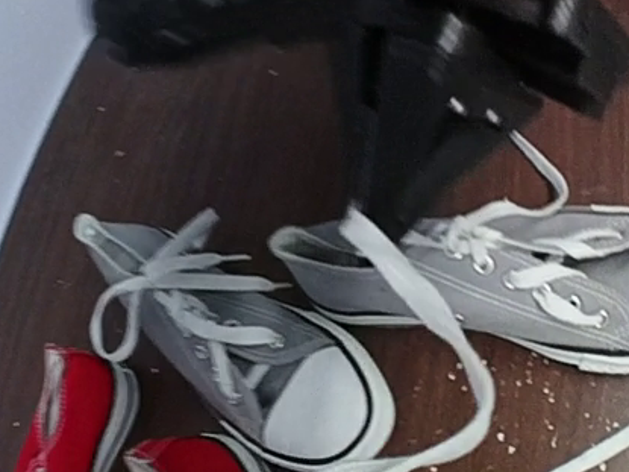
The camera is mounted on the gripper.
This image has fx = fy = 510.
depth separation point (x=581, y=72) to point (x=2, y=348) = 0.324 m
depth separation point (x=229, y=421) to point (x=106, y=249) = 0.045 m
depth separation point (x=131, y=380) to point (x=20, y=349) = 0.080 m
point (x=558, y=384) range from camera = 0.254 m
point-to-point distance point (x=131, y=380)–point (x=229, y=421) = 0.100 m
